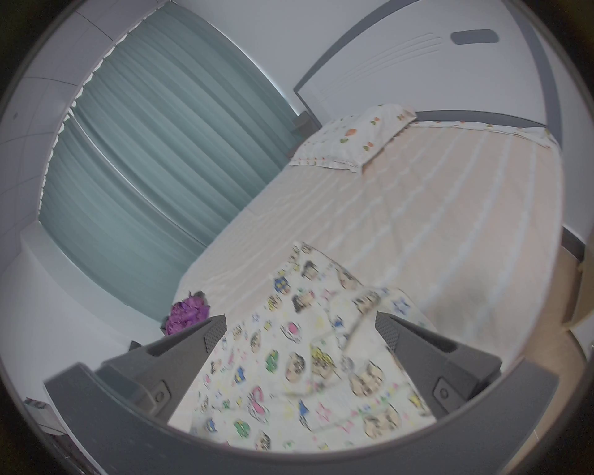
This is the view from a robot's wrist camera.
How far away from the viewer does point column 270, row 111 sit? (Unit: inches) 50.6 in.
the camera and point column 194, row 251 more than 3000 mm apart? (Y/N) N.
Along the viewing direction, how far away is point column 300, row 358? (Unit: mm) 245 mm.
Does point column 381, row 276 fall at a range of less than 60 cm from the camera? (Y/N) Y.
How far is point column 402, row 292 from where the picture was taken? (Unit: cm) 21.4 cm.
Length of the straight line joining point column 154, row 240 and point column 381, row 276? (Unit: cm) 201.2 cm.
